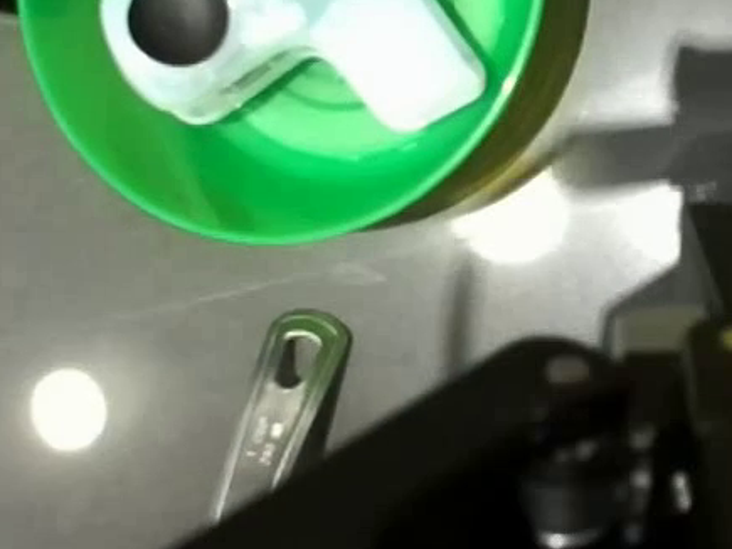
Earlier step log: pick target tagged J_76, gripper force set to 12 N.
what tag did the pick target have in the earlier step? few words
Tagged J_76
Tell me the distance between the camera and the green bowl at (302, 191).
Approximately 30.1 cm
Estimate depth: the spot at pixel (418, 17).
Approximately 28.0 cm
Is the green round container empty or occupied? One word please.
Occupied
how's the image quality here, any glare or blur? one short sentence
The image is soft and a bit blurry, with bright light glare reflecting off the surface.
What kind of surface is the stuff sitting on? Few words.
A shiny grey surface
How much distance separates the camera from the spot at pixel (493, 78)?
Approximately 28.7 cm
